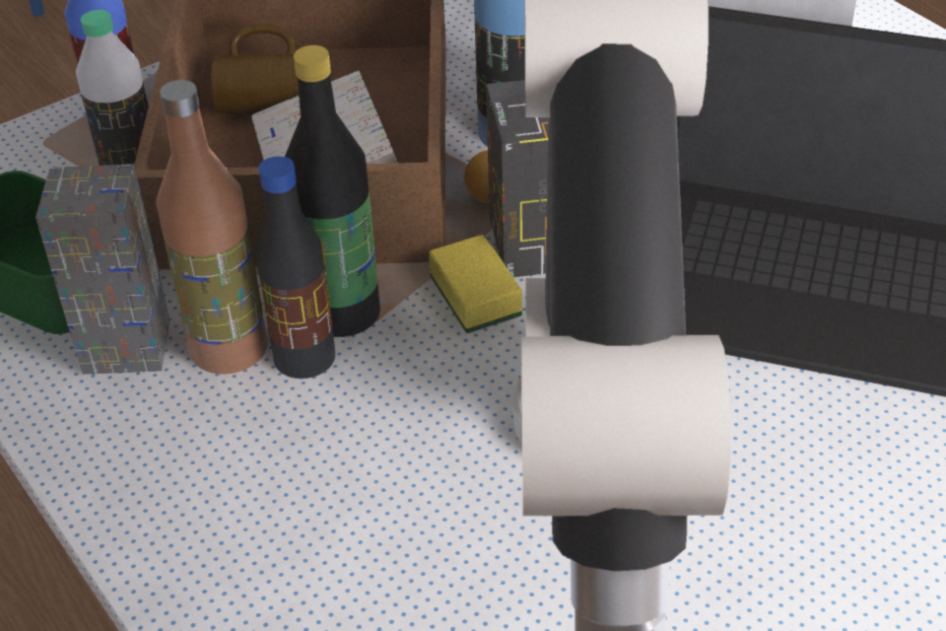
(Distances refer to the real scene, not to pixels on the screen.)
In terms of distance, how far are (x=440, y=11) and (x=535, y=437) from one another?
0.956 meters

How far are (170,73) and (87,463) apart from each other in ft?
1.520

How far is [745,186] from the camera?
1.575 meters

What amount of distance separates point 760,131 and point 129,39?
0.702 m

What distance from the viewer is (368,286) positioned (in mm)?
1440

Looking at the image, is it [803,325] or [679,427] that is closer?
[679,427]

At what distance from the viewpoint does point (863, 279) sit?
4.876 feet

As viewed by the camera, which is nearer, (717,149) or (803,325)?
(803,325)

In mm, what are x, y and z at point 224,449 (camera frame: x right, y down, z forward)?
(-226, 121, 1366)

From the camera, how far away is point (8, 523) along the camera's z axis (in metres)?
2.391

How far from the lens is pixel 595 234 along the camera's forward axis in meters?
0.854

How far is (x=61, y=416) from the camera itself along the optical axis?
4.596 ft

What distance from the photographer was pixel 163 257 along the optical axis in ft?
5.032

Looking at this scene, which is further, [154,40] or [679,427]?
[154,40]

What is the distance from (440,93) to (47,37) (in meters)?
2.090

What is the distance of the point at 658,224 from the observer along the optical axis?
861 mm

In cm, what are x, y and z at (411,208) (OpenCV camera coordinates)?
(-6.1, -10.6, 149.2)
